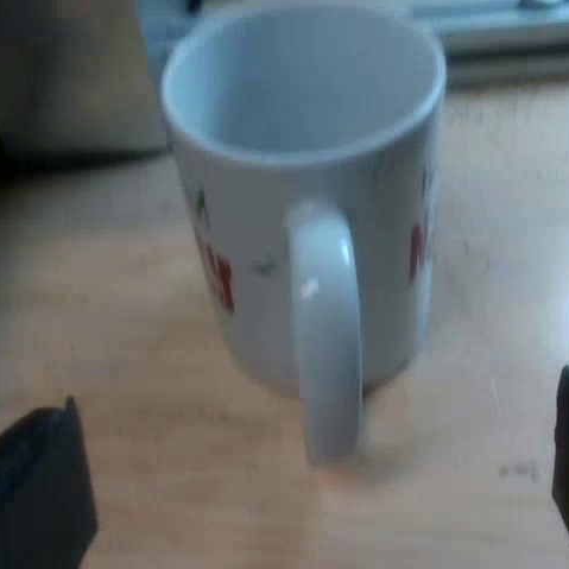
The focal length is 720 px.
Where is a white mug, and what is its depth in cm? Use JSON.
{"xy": [303, 111], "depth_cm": 25.7}
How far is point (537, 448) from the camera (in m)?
0.234
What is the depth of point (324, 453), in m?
0.200
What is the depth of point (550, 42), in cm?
36.4
